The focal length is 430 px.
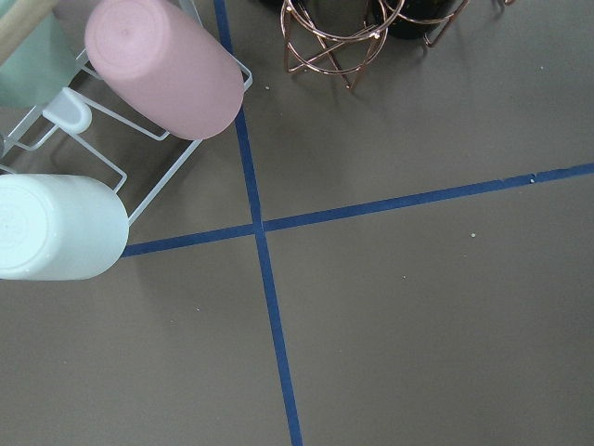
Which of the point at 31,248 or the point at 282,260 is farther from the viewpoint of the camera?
the point at 282,260

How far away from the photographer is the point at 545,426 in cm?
40.0

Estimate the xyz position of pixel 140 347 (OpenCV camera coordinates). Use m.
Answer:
(-0.140, 0.109, 0.386)

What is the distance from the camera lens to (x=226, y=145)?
0.395 m

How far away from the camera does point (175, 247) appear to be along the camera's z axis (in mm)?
390

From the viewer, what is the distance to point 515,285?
1.322ft

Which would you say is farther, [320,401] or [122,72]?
[320,401]

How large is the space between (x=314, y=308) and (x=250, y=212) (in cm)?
10.6

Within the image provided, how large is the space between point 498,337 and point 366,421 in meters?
0.145

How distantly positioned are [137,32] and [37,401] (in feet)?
1.088

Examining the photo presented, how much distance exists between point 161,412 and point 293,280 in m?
0.166

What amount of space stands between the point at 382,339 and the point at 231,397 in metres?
0.146

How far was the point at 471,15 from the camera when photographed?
409mm

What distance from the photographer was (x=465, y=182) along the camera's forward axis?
1.325 ft

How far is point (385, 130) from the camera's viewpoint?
0.402m

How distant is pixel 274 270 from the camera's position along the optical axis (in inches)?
15.48

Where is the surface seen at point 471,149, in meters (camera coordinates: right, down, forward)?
(0.164, -0.072, 0.405)

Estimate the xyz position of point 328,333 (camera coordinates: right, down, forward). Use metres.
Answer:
(0.028, 0.098, 0.394)

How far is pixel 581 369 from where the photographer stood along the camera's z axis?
0.404 metres

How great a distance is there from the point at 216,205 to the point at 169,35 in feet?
0.585

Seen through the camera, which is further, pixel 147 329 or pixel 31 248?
pixel 147 329
